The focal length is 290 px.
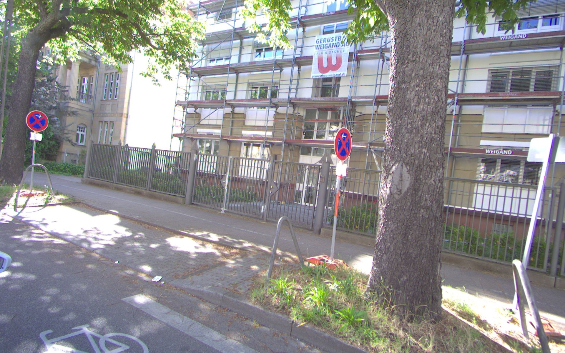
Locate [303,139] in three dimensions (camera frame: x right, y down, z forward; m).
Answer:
(1.12, -2.45, 16.44)

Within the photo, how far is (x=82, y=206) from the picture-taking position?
29.0ft

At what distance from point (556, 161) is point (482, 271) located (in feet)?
11.1

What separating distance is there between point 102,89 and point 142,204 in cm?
2062

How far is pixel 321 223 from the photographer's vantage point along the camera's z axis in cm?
845

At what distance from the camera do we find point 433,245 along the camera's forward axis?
3.16m

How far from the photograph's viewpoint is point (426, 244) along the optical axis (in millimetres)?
3183

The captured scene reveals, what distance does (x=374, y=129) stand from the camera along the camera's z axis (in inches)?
537

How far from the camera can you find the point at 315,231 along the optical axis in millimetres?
8437

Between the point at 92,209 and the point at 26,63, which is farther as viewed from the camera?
the point at 26,63

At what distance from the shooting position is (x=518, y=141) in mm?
11021

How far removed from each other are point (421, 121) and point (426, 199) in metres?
0.83

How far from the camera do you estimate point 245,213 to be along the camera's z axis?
1071cm

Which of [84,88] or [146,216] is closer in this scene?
[146,216]

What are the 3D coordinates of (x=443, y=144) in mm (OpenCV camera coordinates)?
(1754, -416, 3185)

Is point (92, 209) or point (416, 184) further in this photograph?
point (92, 209)

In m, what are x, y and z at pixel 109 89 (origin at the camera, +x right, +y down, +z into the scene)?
(-14.93, -7.79, 24.86)

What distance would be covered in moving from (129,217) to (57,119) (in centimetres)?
2412

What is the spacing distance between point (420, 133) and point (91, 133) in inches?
1155

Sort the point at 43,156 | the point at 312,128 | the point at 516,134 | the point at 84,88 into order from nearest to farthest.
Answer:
the point at 516,134, the point at 312,128, the point at 43,156, the point at 84,88

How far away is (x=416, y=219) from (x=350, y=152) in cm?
255

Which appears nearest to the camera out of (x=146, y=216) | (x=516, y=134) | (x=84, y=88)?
(x=146, y=216)

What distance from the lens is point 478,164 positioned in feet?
38.2
